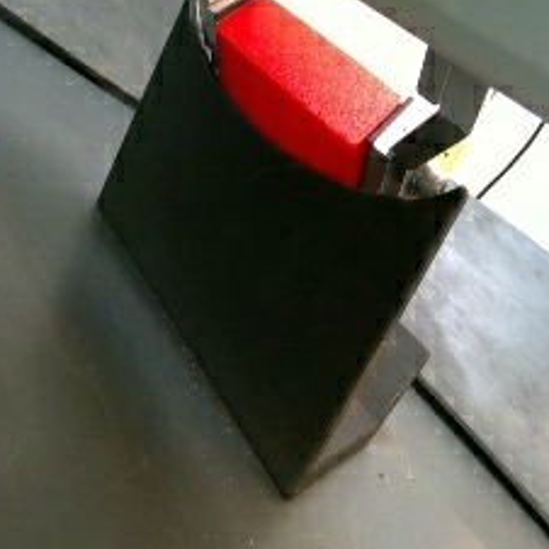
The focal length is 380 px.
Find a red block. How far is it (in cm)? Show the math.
Location: (307, 95)
Edges: (216, 28), (368, 142)
Size in the image = sqrt((368 - 216)^2 + (142 - 28)^2) = 190 px
Real size: about 8.2 cm
Distance from the camera = focal length * real size / size in the image = 380 * 8.2 / 190 = 16.4 cm
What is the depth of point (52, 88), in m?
0.24
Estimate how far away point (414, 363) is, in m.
0.18
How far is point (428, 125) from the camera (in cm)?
13.3
